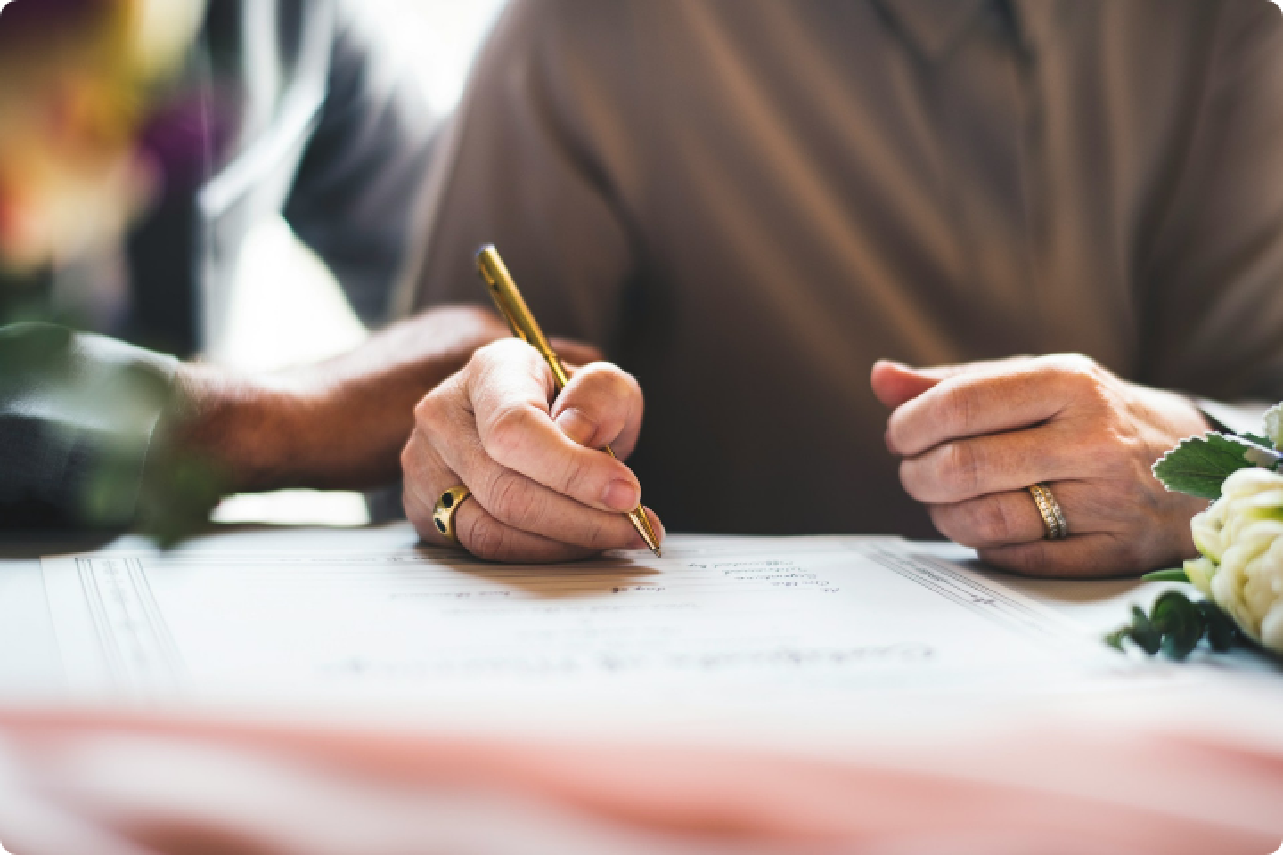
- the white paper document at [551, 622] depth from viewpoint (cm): 32.8
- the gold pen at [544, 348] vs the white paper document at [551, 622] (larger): white paper document
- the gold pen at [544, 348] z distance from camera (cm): 44.6
